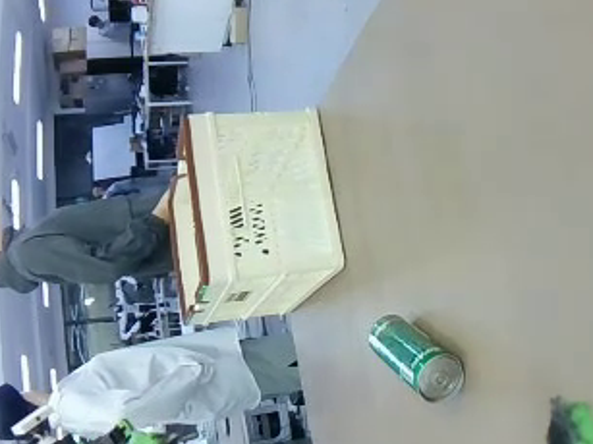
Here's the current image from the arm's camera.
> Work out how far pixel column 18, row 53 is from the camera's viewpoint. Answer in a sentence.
It's roughly 5.02m from the lens.
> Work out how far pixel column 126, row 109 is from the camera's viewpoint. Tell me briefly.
5.08m, roughly.
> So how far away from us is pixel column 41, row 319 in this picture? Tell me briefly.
Approximately 5.34m.
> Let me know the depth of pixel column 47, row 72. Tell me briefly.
Estimated at 5.13m.
